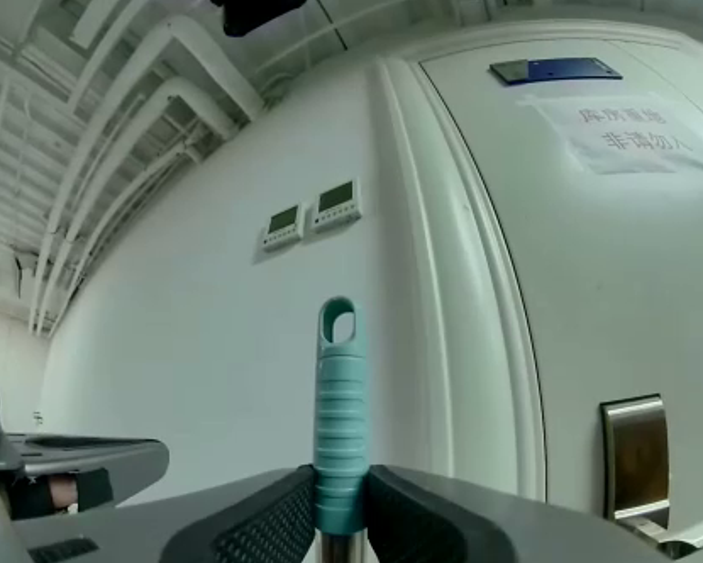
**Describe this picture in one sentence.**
A gripper holds a teal ribbed handle upright in front of a white wall with two small control panels, next to a pale door with a paper notice and a metal handle.

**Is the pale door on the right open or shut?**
It looks shut.

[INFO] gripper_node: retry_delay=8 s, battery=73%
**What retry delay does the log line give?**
8 s

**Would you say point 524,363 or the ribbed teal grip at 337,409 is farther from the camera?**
point 524,363

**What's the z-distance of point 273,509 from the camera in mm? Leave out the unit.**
55

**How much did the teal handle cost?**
Can't tell from the photo.

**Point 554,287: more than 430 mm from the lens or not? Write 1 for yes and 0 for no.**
0

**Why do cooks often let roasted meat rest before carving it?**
Resting helps the meat hold on to more of its juices when it is cut.

